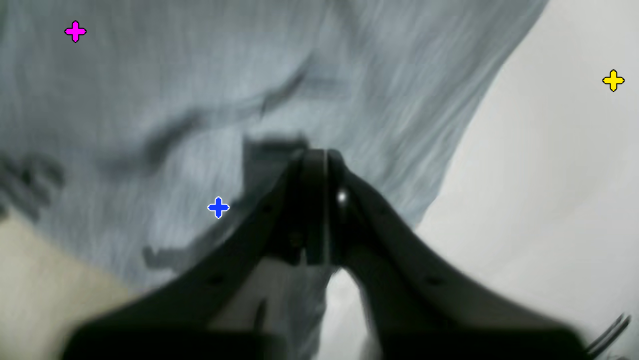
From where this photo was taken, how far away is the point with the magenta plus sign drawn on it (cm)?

~15.5cm.

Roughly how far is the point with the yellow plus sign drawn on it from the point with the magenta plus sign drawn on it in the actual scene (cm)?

~37.2cm.

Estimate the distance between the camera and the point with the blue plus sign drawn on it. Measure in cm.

~19.3cm.

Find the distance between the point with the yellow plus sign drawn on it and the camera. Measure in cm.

~20.7cm.

